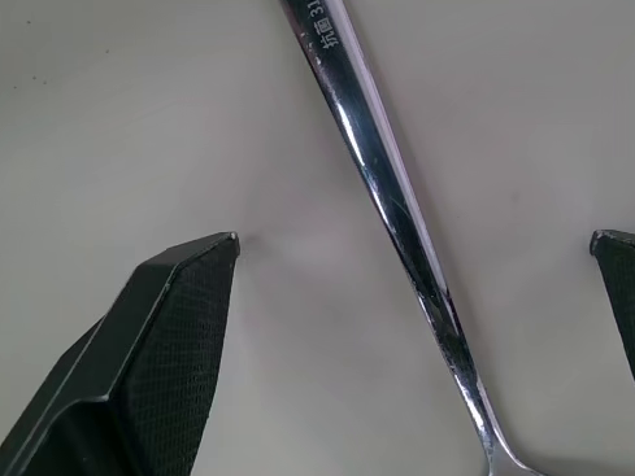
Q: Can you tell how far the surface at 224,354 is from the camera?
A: 109 mm
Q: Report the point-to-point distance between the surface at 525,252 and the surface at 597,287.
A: 17 mm
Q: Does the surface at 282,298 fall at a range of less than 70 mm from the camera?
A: no
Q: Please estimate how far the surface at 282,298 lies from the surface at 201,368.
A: 29 mm
